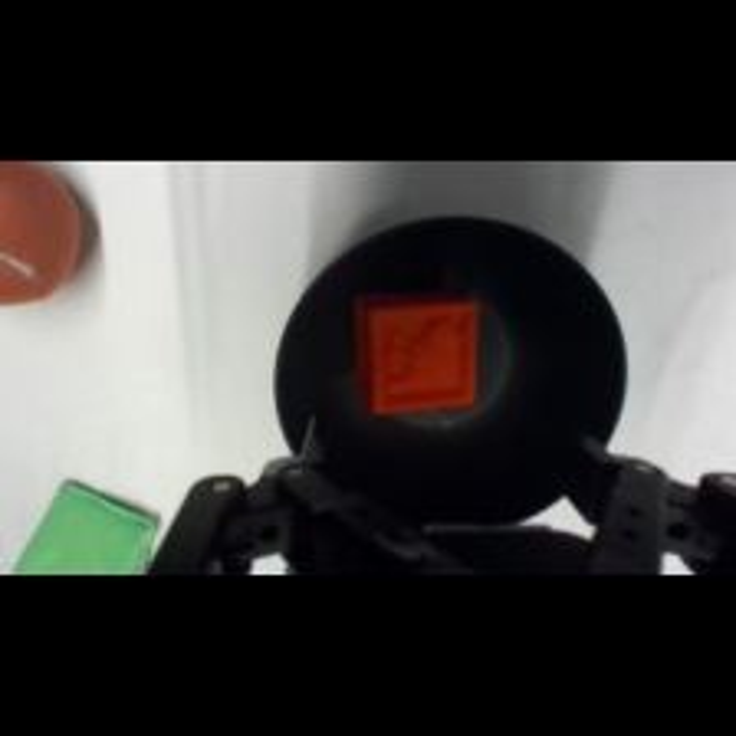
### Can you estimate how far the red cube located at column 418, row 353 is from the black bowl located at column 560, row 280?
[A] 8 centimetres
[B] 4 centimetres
A

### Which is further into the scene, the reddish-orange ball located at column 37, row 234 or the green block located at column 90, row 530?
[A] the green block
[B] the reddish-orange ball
A

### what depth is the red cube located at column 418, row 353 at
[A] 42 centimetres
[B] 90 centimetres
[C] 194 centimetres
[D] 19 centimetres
D

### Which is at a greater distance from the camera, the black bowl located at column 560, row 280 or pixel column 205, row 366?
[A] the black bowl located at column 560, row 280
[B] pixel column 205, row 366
B

